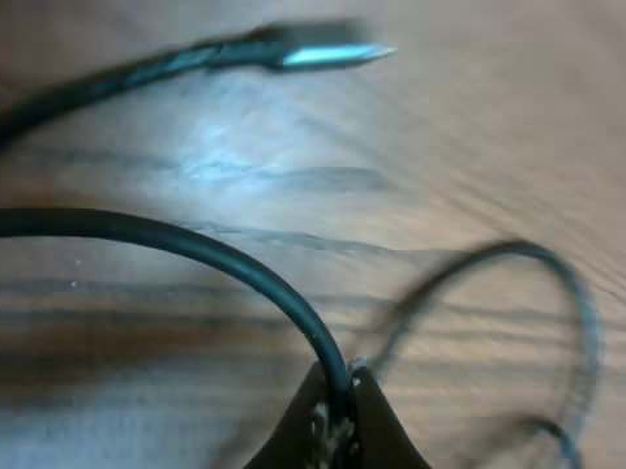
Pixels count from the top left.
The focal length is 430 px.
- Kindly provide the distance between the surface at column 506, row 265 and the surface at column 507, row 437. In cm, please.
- 7.5 centimeters
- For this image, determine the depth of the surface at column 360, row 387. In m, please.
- 0.078 meters
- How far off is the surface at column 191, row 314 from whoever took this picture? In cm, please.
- 10.3 centimeters
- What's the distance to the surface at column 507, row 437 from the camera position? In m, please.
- 0.167 meters
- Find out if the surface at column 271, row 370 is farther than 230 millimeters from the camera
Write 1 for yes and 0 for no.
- 0
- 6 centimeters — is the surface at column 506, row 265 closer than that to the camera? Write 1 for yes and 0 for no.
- 0
